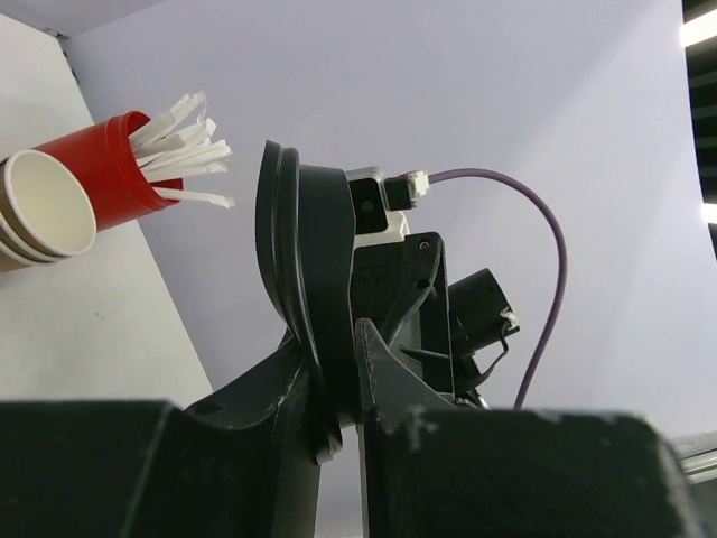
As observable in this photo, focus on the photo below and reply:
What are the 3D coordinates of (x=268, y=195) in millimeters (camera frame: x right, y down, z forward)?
(-20, -18, 103)

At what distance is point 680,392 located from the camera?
816 mm

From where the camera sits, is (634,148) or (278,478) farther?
(634,148)

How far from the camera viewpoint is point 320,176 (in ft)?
0.366

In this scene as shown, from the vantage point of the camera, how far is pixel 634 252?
2.482 ft

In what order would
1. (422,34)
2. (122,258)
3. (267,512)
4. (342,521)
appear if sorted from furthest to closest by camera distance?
(342,521), (422,34), (122,258), (267,512)

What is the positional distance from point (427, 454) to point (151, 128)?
451 millimetres

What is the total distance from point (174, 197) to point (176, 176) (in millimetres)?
29

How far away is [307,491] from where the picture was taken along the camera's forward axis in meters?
0.101

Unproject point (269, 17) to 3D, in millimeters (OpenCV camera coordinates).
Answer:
(-135, -399, 680)

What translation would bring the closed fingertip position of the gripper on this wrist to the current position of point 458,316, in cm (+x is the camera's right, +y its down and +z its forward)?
(8.1, 1.5, 17.9)

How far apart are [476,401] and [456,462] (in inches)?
15.24

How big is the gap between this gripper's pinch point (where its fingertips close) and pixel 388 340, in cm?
6.0

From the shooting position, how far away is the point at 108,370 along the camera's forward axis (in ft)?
1.704

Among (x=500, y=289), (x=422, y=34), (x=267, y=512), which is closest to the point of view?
(x=267, y=512)

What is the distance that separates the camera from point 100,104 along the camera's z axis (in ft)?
2.320

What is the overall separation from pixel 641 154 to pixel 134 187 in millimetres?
757

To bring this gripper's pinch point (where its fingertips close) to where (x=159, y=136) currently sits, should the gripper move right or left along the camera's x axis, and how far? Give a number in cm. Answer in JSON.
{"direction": "left", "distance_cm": 20.0}

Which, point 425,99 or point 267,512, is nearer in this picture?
point 267,512

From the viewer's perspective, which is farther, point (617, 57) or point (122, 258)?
point (617, 57)

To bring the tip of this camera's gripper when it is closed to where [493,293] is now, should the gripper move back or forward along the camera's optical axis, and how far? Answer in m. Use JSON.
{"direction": "forward", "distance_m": 0.178}

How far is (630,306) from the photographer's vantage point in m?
0.778

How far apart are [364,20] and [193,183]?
377mm

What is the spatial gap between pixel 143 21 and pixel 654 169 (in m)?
0.862

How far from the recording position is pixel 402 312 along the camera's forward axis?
0.226 metres

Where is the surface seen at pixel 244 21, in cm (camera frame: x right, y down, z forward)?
(-17.4, -39.3, 68.2)

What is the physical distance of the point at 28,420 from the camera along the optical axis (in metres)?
0.033
